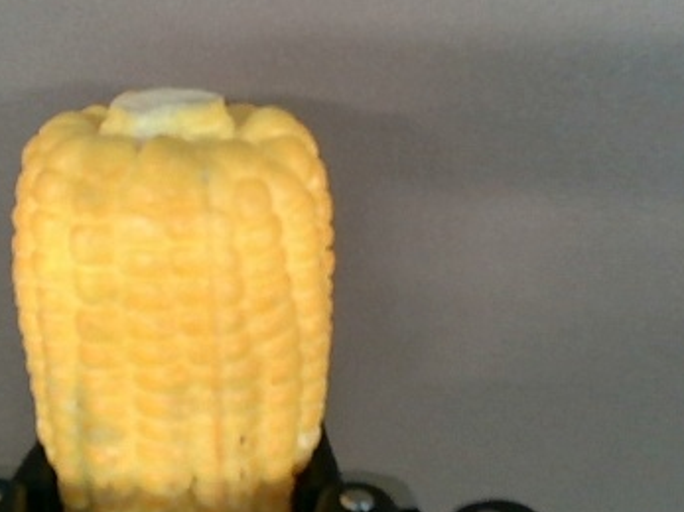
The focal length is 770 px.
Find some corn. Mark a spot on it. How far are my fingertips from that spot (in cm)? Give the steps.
Where the fingertips would meet: at (195, 438), depth ≈ 16.4 cm
Corn: at (172, 217), depth ≈ 11.2 cm
Forward = object depth - fingertip depth = 11.2 - 16.4 = -5.2 cm
Right of the fingertips ≈ 0.0 cm
Down from the fingertips ≈ -5.1 cm
Straight-line distance = √(forward² + right² + down²) = √((-5.2)² + 0.0² + (-5.1)²) = 7.3 cm
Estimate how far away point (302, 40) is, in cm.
14.8
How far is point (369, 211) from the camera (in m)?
0.156
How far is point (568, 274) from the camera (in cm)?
15.8
